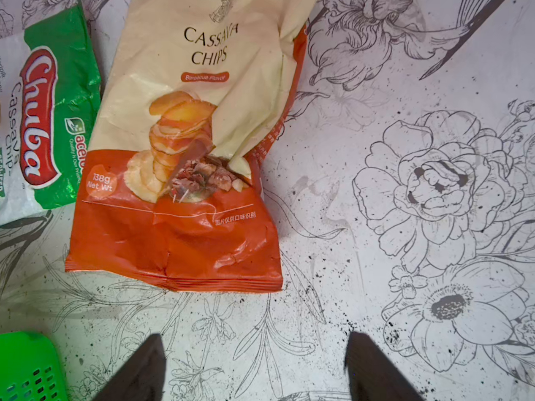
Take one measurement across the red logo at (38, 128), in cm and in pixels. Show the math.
Physical size ≈ 13.9 cm
Edges: (36, 48), (40, 188)
Apparent size = √((40 − 36)² + (188 − 48)²) = 140 px
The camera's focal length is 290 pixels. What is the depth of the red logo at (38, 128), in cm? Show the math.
Distance from the camera = focal length × physical size ÷ apparent size = 290 × 13.9 ÷ 140 = 28.8 cm
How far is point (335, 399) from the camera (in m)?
0.223
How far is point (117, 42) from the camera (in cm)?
28.5
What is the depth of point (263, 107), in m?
0.211
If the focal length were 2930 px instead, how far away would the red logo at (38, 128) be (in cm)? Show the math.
Distance from the camera = focal length × physical size ÷ apparent size = 2930 × 13.9 ÷ 140 = 290.9 cm
